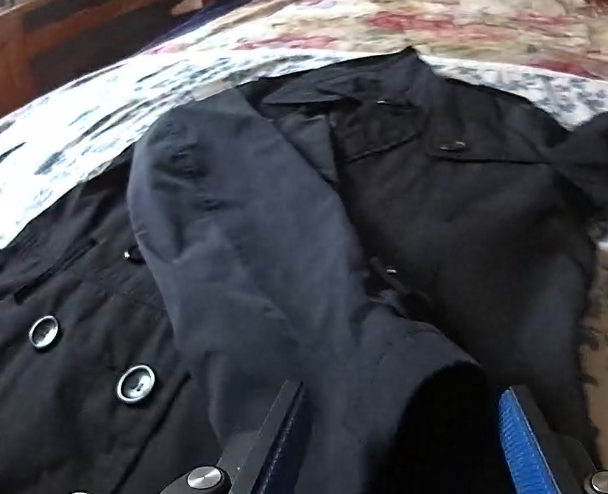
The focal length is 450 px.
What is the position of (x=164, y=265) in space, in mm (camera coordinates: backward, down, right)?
(-284, 11, -91)

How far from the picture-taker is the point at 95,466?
0.18 metres

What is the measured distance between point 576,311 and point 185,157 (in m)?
0.34

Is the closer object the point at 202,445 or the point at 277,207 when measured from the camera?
the point at 202,445

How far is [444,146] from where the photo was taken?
1.292 ft

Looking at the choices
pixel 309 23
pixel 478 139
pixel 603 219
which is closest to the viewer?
pixel 603 219

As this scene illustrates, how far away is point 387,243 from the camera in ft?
0.91

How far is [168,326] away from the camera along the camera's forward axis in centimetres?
24.6

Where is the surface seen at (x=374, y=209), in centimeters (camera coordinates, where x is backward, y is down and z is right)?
(-32.4, -2.7, 5.0)

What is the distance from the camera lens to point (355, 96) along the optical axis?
1.660ft

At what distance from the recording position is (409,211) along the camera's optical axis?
1.027 ft

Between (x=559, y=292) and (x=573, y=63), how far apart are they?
2.026ft

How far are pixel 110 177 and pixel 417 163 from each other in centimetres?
29.5

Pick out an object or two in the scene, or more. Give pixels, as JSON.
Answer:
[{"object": "desk", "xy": [12, 31]}]

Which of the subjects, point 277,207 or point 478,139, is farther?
point 478,139

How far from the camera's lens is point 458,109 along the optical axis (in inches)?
17.59

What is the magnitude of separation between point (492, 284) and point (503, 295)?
10mm

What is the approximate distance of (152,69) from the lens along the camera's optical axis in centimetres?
81.4
